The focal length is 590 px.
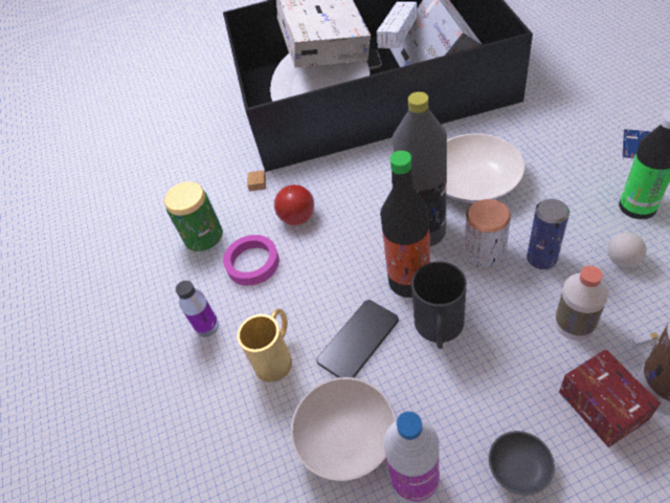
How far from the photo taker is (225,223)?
1.217 metres

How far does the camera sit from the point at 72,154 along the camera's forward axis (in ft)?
4.694

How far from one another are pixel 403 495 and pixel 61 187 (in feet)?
3.395

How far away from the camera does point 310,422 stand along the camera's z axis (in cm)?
90.6

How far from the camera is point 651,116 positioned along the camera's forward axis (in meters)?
1.233

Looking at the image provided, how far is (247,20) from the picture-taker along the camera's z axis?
1.438 m

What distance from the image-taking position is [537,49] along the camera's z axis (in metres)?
1.427

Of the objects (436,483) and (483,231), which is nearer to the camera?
(436,483)

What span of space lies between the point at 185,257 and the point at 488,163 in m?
0.643

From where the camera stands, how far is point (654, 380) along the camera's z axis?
82.8 centimetres

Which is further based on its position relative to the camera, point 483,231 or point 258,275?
point 258,275

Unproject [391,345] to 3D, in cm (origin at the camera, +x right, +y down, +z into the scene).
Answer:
(9.4, 15.8, 99.0)

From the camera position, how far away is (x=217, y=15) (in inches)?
68.68

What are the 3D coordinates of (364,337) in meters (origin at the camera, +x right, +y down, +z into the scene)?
(0.051, 0.146, 0.996)

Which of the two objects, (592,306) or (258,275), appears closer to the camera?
(592,306)

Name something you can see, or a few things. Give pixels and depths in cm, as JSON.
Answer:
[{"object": "bottle", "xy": [581, 304], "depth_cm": 87.4}, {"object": "ball", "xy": [626, 249], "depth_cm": 97.8}, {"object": "bowl", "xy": [482, 168], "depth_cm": 120.5}]

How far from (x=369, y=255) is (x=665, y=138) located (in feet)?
1.742

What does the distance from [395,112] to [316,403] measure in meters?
0.652
